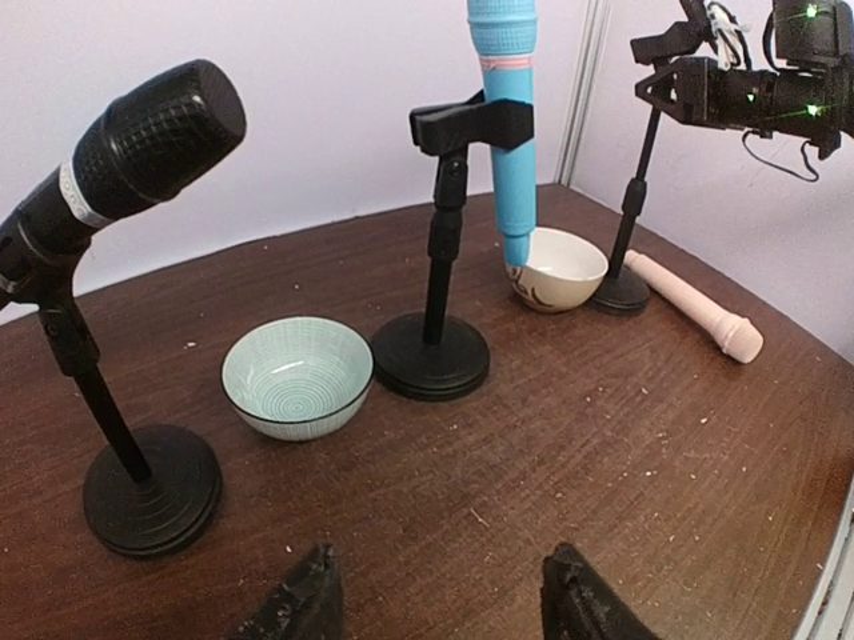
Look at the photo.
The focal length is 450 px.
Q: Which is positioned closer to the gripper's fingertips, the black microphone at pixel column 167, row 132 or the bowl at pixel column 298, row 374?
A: The black microphone
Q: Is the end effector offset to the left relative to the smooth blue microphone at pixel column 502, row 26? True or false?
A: True
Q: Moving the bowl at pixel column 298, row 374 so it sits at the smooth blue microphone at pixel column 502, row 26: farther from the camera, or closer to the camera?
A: Closer
